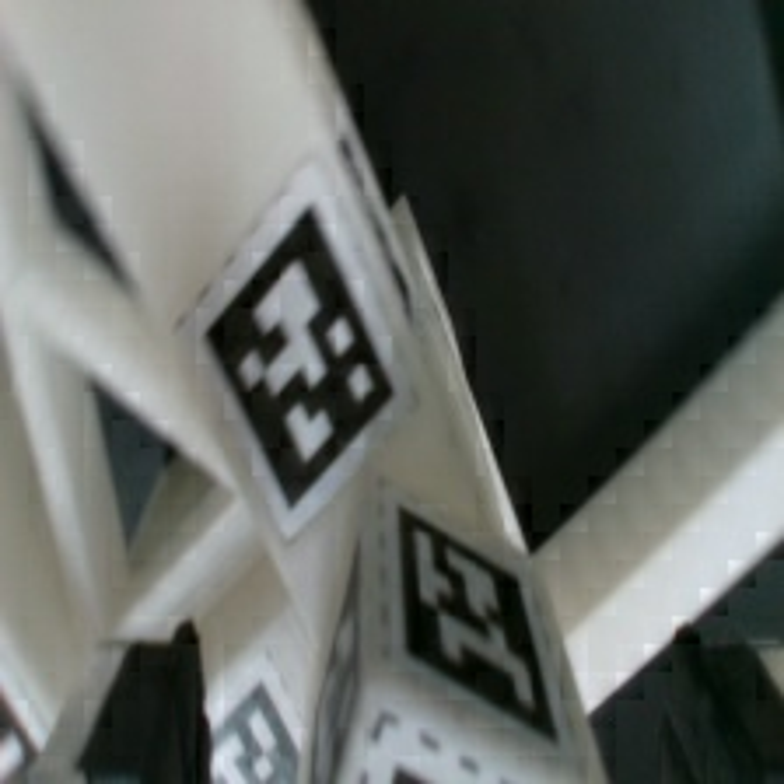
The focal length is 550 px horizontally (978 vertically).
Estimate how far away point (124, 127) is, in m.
0.084
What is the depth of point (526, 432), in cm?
19.7
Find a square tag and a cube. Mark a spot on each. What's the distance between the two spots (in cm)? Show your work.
Square tag: at (299, 334), depth ≈ 8.8 cm
Cube: at (446, 666), depth ≈ 7.0 cm
Gap across the image ≈ 3.3 cm
Depth gap = 8.8 - 7.0 = 1.8 cm
Distance = sqrt(gap across the image^2 + depth gap^2) = sqrt(3.3^2 + 1.8^2) = 3.8 cm
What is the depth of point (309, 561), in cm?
9.6
